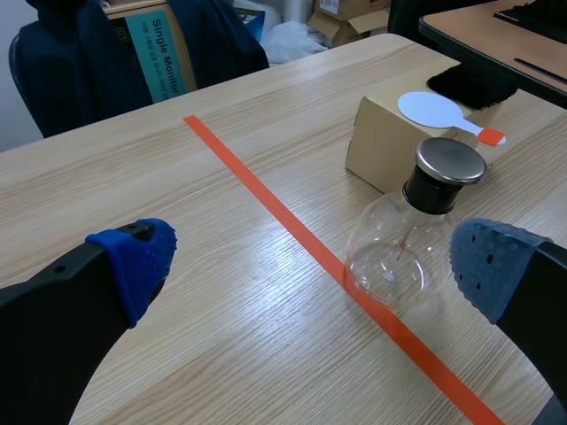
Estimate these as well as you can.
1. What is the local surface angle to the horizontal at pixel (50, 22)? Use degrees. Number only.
46
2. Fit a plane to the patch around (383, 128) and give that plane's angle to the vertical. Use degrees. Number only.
2
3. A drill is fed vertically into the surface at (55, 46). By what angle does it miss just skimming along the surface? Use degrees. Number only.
59
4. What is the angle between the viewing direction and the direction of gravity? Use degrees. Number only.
41
